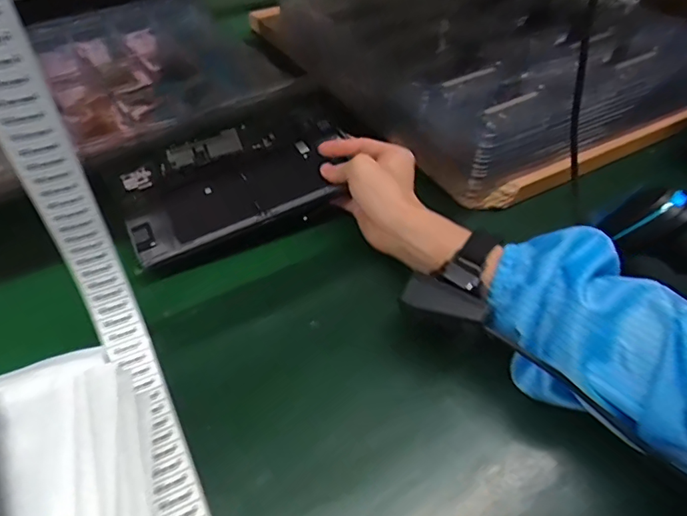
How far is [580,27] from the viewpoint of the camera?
22.75 inches

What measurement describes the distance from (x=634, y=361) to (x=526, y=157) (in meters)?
0.260

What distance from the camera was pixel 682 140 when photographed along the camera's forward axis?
630mm

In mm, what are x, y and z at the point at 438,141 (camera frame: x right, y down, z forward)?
(97, -122, 527)

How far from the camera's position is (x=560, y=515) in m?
0.341

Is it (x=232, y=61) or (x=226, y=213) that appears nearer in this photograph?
(x=226, y=213)

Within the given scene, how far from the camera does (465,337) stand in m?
0.397

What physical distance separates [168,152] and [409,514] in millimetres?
443

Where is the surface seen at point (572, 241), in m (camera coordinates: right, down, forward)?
(0.171, -0.012, 0.384)

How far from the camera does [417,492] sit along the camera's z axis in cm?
34.1

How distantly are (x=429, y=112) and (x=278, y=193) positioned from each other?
0.179 m

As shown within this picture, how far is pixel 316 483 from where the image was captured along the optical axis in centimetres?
34.0

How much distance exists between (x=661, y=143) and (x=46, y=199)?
2.257ft

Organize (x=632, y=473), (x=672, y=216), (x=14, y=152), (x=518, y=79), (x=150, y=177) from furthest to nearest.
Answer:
1. (x=518, y=79)
2. (x=150, y=177)
3. (x=672, y=216)
4. (x=632, y=473)
5. (x=14, y=152)

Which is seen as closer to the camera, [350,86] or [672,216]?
[672,216]

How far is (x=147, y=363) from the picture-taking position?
0.392 m

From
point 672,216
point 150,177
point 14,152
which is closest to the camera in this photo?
point 14,152

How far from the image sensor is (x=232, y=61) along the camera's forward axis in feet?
2.429

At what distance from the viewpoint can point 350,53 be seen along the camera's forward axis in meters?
0.629

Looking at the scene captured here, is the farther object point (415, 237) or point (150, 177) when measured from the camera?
point (150, 177)

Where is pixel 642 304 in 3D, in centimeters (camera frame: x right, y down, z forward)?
(20.6, 3.3, 35.6)

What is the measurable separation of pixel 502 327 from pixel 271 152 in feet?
1.028

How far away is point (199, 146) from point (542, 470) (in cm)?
45.8
